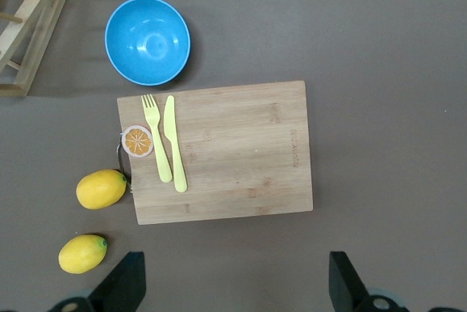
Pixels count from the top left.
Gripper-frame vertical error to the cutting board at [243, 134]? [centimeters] Move 4 cm up.
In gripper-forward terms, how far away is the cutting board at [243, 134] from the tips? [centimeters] 40 cm ahead.
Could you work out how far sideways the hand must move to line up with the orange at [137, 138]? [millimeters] Roughly 204 mm left for the orange at [137, 138].
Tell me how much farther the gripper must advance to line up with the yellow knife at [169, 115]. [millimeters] About 393 mm, forward only.
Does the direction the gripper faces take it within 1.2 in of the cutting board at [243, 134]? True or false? False.
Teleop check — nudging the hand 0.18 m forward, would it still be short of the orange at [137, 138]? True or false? True.
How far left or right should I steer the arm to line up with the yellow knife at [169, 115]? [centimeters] Best guess: 14 cm left.
